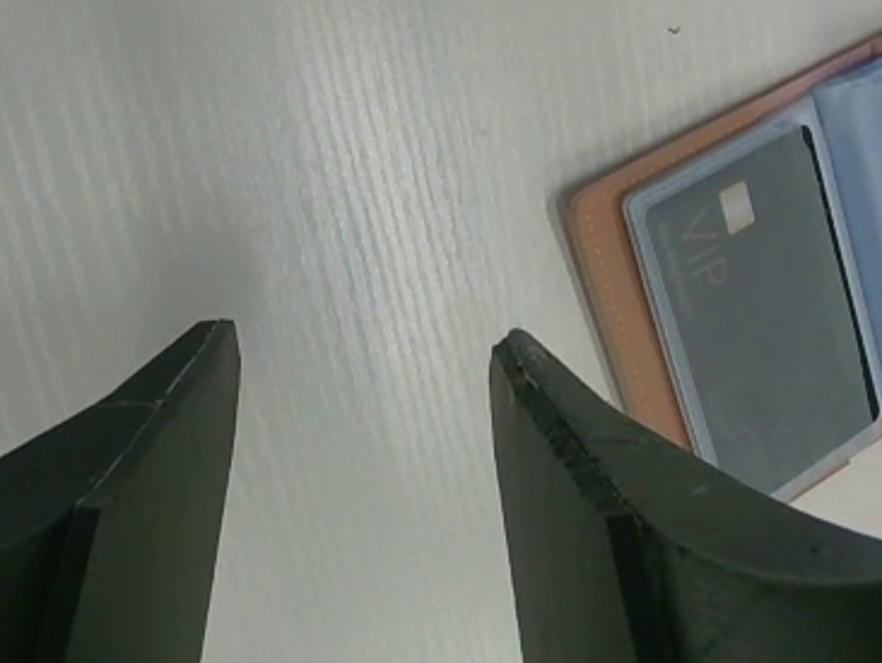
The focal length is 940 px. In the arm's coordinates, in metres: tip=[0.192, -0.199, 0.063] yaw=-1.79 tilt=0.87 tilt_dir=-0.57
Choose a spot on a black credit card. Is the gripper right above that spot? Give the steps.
Black credit card: at (743, 242)
Spot straight below the gripper: (270, 309)
Gap right in the image ~ 0.116 m
Gap up in the image ~ 0.010 m
Image right, in the arm's axes = (cos(yaw), sin(yaw)) = (cos(-1.79), sin(-1.79)) = (-0.217, -0.976)
Image up, in the arm's axes = (-sin(yaw), cos(yaw)) = (0.976, -0.217)
Move = gap right * image right + gap up * image up = 0.116 * (-0.217, -0.976) + 0.010 * (0.976, -0.217) = (-0.015, -0.115) m
Target = tip + move = (0.192, -0.199) + (-0.015, -0.115) = (0.177, -0.314) m
Length of the move = sqrt((-0.015)**2 + (-0.115)**2) = 0.116 m
Lined up (within 0.02 m)? 0.116 >= 0.02, so no
